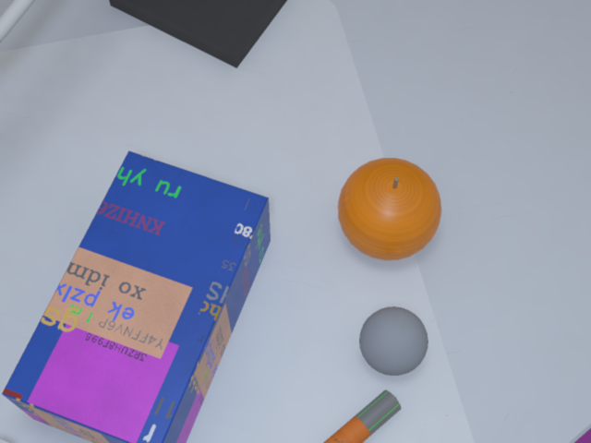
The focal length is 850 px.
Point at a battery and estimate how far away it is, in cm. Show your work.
Location: (367, 420)
Edges: (356, 415), (371, 433)
Span in pixels = sqrt((371 - 356)^2 + (433 - 415)^2) = 23 px
Physical span: about 1.3 cm
Distance = focal length * physical span / span in pixels = 850 * 1.3 / 23 = 48.0 cm
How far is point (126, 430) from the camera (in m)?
0.428
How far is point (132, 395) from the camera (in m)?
0.436
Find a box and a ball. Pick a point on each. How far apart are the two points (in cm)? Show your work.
Box: pixel (144, 307), depth: about 45.6 cm
Ball: pixel (393, 341), depth: about 47.4 cm
Difference across the image: about 13.7 cm
Depth difference = 47.4 - 45.6 = 1.8 cm
Straight-line distance = sqrt(difference across the image^2 + depth difference^2) = sqrt(13.7^2 + 1.8^2) = 13.8 cm
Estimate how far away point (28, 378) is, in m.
0.439
